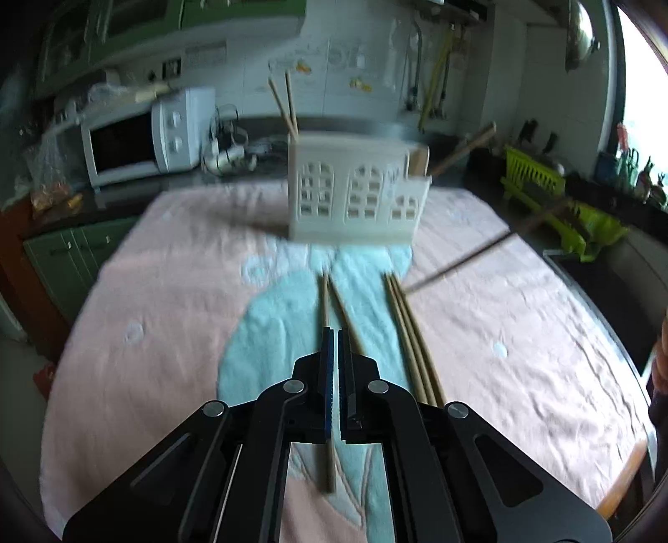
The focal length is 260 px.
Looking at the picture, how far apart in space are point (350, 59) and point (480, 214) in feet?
2.656

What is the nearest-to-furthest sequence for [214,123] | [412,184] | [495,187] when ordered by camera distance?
[412,184] → [214,123] → [495,187]

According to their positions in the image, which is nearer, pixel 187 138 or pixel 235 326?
pixel 235 326

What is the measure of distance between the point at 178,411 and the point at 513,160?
3.317 ft

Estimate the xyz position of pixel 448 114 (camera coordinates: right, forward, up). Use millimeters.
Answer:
(523, 959, 727)

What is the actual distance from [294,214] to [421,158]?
0.201 metres

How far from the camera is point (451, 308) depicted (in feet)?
0.936

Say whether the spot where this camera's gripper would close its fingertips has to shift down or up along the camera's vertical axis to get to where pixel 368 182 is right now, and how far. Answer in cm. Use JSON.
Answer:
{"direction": "up", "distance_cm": 14.3}

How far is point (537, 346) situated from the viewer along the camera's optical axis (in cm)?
24.1

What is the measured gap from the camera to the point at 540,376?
20.6cm

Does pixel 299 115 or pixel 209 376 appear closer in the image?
pixel 209 376

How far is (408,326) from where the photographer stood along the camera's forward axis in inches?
10.04

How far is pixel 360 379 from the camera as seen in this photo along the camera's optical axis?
82 mm

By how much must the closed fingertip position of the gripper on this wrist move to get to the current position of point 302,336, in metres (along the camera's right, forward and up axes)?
(-0.032, 0.110, -0.028)

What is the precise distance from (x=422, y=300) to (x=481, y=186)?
0.757 metres

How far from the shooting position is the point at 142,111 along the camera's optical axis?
46.6cm

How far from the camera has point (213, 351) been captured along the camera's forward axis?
0.694 feet

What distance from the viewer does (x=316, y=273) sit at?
31.2 cm

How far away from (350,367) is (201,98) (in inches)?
33.98

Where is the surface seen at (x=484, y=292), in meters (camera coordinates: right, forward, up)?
(0.204, 0.313, -0.031)

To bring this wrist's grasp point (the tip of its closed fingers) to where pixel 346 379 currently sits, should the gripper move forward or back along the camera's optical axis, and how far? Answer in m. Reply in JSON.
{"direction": "back", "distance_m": 0.050}

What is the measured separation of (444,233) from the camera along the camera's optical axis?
1.397 feet

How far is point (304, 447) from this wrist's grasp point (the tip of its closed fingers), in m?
0.105

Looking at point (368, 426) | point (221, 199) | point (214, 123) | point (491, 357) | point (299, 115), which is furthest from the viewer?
point (299, 115)

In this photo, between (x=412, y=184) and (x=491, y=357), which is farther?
(x=412, y=184)

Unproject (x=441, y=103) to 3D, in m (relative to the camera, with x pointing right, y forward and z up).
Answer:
(0.473, 0.915, 0.750)

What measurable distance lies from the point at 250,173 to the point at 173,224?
309 mm
